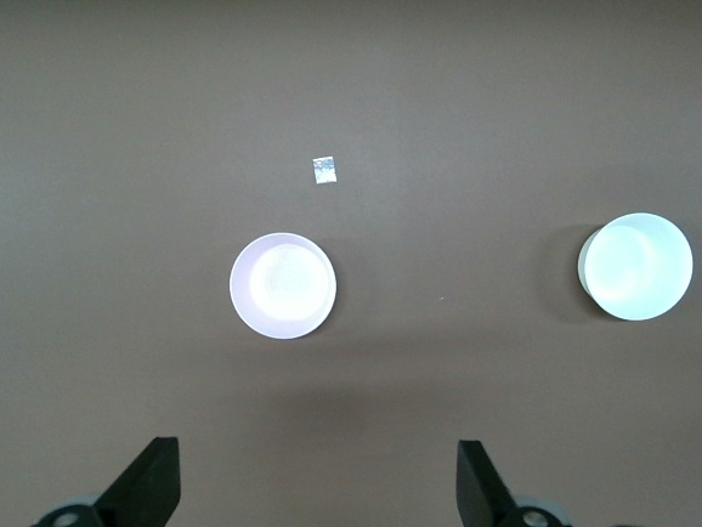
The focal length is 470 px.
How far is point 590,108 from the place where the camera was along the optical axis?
1.810 ft

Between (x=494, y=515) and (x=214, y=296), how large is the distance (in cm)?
50.3

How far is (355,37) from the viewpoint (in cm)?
55.4

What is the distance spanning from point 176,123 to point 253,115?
0.304 ft

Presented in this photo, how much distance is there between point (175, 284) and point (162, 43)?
0.946ft

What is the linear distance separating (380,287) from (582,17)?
0.392m

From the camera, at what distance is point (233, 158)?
0.563 m

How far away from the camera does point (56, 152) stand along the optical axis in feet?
1.860

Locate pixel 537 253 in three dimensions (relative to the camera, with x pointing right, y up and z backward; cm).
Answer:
(22.2, 1.2, -56.1)

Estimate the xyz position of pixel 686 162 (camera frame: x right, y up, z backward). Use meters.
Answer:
(0.395, 0.119, -0.552)

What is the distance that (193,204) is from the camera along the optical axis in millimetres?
567

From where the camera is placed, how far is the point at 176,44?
55.8 cm

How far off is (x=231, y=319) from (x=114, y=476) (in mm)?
251

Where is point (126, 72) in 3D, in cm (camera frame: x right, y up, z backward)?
(-26.7, 22.8, -56.1)

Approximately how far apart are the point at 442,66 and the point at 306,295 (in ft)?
1.032

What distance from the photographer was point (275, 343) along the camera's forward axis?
0.573m

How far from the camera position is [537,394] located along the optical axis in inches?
22.36

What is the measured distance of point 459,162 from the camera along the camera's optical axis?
1.831 feet
